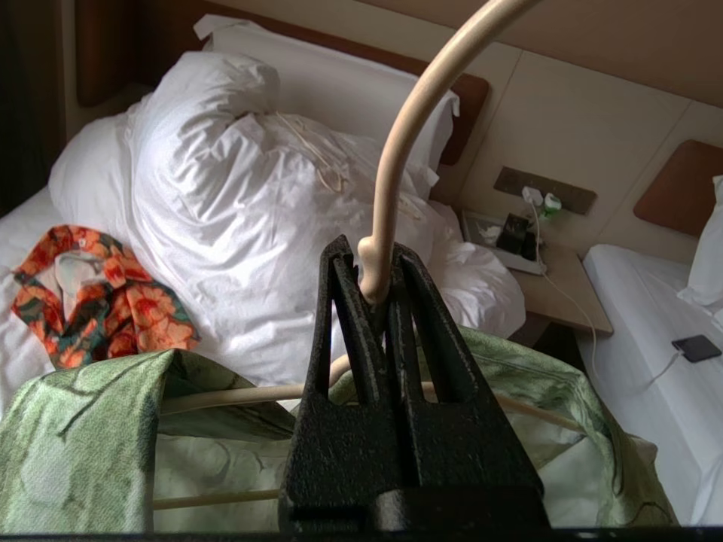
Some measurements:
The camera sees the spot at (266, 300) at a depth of 872 mm.
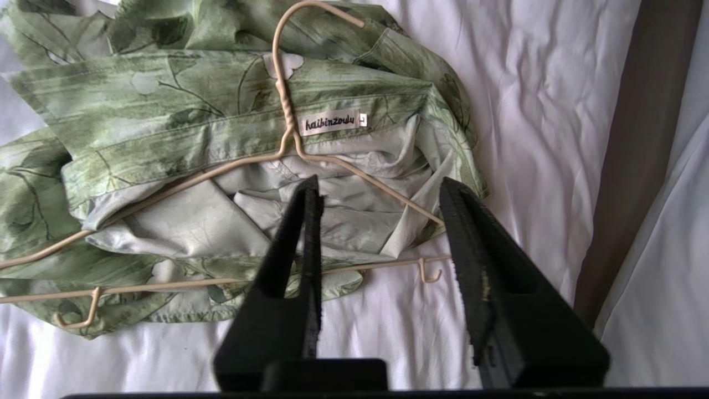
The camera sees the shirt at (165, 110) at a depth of 240 mm.
